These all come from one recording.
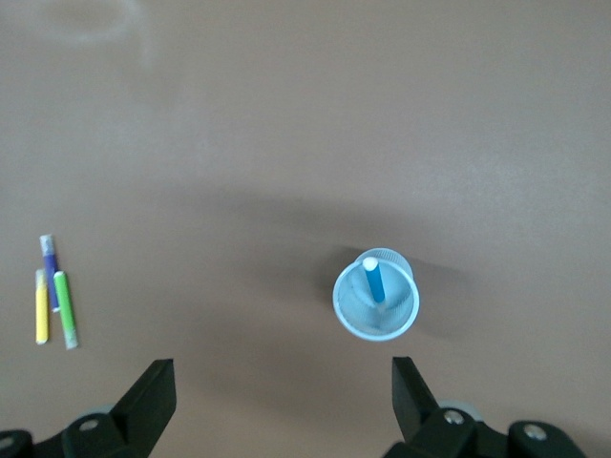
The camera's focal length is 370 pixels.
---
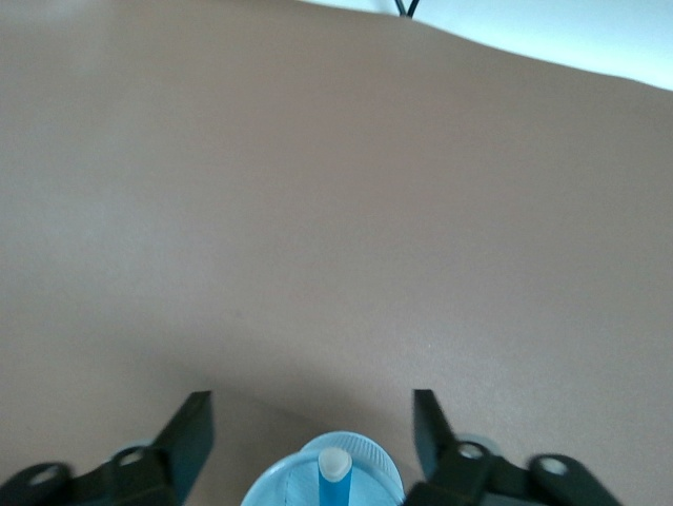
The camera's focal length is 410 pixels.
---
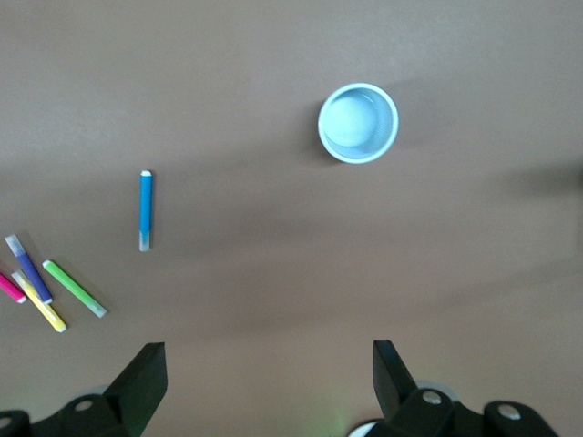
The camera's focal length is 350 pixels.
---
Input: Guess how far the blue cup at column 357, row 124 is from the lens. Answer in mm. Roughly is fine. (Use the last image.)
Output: I'd estimate 487 millimetres.
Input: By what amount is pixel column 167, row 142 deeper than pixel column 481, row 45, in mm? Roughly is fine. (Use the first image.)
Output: Close to 128 millimetres.
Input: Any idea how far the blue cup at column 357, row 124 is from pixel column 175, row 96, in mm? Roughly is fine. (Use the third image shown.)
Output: 263 millimetres or so.
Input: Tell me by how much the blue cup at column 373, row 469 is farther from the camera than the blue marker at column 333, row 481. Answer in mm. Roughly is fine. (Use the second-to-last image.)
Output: Something like 40 millimetres.
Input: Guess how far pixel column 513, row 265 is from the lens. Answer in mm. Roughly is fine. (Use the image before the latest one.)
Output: About 311 millimetres from the camera.
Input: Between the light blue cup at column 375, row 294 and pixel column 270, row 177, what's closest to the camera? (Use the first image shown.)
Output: The light blue cup at column 375, row 294 is in front.
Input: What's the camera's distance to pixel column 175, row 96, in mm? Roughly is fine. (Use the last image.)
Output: 504 millimetres, roughly.
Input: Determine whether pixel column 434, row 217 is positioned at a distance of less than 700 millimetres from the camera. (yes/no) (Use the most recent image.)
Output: yes
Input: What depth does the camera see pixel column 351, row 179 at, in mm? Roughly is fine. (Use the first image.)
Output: Roughly 486 millimetres.
